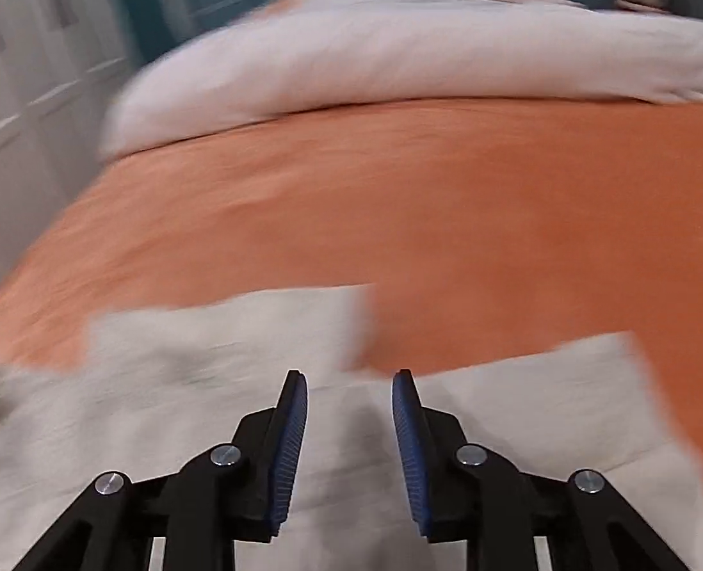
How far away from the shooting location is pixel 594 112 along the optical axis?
1.755ft

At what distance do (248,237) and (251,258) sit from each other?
45 mm

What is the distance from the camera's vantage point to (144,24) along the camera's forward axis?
1449 mm

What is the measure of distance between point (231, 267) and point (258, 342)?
173mm

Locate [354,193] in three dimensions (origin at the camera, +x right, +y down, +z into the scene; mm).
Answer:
(3, -110, 459)

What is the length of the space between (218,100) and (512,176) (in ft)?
2.10

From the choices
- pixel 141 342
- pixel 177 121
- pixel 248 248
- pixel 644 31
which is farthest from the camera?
pixel 177 121

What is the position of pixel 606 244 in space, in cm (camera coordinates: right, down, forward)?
(23.2, -3.6, 30.3)

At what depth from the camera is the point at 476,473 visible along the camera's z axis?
0.241 feet

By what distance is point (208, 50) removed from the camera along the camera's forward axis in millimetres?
732

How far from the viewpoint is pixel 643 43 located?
19.78 inches

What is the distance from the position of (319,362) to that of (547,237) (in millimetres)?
238

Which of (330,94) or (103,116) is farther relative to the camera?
(103,116)

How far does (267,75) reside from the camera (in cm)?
70.4

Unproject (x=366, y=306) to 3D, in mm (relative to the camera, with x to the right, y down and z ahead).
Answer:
(12, 17, 316)

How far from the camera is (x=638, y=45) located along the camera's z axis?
0.51 m

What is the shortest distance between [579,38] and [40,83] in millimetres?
1778

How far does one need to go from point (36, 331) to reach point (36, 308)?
61 mm

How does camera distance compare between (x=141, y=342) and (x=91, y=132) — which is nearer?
(x=141, y=342)

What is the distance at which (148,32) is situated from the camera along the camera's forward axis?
58.29 inches

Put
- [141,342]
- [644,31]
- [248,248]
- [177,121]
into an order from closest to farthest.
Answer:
[141,342]
[248,248]
[644,31]
[177,121]

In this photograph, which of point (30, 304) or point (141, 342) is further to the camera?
point (30, 304)

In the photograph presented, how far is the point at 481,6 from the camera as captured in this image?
62.3 cm
